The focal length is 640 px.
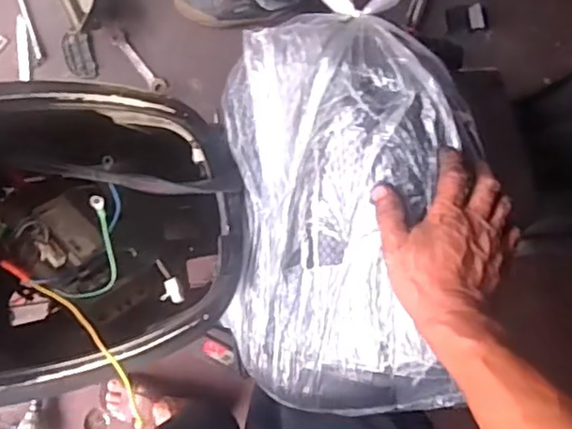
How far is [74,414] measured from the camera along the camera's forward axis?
126.7cm

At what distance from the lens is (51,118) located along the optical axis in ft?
2.35

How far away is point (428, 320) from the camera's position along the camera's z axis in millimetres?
481

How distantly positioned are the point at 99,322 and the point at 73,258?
67 millimetres

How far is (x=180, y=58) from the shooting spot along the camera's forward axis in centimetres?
127.0

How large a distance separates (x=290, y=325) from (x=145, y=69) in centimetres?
82.1

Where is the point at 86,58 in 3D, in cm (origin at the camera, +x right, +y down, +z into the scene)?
(-40.4, -31.6, 124.9)

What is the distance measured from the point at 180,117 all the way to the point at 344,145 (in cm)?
15.9

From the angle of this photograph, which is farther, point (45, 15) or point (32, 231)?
point (45, 15)

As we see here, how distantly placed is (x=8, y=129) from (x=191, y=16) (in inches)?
26.46

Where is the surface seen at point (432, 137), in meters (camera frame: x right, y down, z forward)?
(0.124, -0.067, 0.552)

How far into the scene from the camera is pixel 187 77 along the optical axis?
1.27m

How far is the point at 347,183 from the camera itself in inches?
21.91

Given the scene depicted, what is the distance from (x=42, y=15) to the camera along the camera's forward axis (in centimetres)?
124.3

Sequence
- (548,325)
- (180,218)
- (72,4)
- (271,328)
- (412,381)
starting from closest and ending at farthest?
(412,381) → (271,328) → (180,218) → (72,4) → (548,325)

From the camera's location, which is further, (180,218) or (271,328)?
(180,218)

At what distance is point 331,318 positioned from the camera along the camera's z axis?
22.55 inches

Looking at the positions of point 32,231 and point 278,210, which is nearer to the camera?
point 278,210

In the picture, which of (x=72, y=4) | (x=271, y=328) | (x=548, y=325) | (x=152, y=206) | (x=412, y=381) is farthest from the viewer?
(x=548, y=325)

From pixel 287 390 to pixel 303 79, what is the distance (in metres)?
0.29

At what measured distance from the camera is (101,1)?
1.22m

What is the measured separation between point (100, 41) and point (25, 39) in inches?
6.29

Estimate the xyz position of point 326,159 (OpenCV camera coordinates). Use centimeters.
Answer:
(3.5, -5.0, 56.3)
